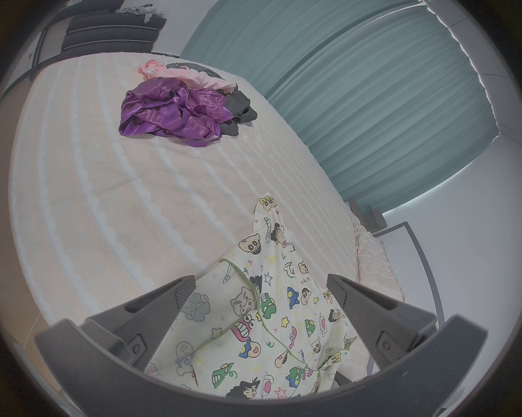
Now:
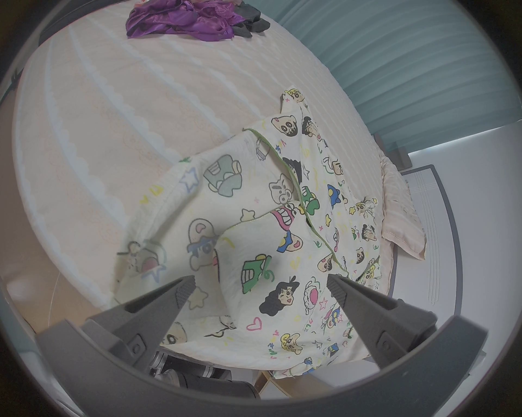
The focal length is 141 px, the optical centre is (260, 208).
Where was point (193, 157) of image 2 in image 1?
hidden
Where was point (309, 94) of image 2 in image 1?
[284, 193]
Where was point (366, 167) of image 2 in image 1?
[338, 247]
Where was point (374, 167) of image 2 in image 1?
[348, 240]
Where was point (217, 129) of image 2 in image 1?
[197, 269]
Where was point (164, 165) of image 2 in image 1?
hidden
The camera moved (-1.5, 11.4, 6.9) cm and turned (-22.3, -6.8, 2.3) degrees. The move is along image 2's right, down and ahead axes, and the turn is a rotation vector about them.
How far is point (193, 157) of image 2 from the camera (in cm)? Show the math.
Same point in image 1: hidden, so can't triangulate
Depth by eye ≈ 12.8 cm
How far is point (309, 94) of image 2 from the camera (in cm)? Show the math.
Same point in image 1: (284, 193)
Lens distortion: too large to triangulate
Depth by eye ≈ 33.6 cm
